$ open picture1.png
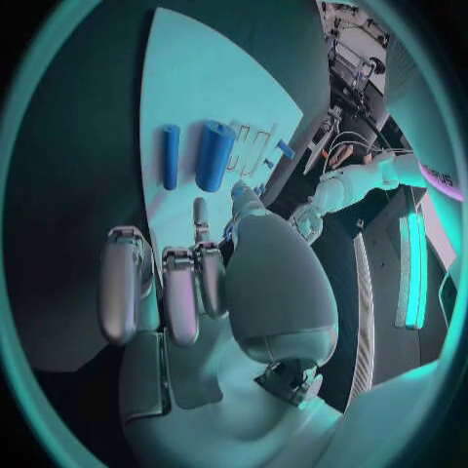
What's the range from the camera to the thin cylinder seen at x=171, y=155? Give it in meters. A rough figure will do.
0.10m
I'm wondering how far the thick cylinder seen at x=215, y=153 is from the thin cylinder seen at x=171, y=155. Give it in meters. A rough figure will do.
0.04m
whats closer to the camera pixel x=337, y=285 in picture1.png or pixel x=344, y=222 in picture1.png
Pixel x=337, y=285 in picture1.png
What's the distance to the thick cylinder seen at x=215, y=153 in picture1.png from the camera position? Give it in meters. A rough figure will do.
0.12m
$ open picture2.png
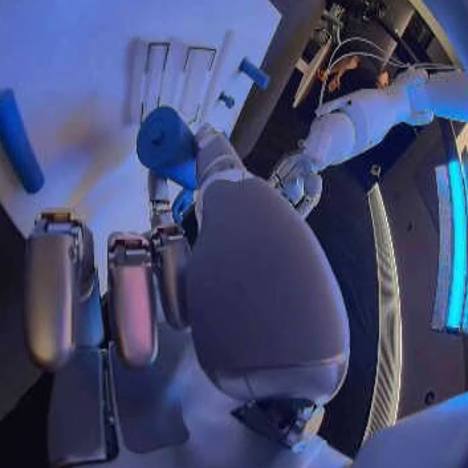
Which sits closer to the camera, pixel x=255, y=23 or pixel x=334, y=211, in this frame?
Pixel x=255, y=23
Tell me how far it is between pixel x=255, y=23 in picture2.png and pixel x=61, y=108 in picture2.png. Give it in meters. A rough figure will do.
0.24m
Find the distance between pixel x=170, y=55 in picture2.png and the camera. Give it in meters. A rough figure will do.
0.10m
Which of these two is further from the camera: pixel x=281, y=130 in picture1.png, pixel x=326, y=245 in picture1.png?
Pixel x=326, y=245 in picture1.png
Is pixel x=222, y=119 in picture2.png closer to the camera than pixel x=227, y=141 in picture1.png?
No
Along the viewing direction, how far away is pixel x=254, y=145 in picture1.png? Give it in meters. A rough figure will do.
0.19m
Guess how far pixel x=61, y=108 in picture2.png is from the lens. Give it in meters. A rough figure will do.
0.06m
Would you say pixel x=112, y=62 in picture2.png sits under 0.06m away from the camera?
No
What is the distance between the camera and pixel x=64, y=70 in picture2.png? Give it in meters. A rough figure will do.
0.05m
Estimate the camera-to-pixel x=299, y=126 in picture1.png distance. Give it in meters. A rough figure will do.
0.32m
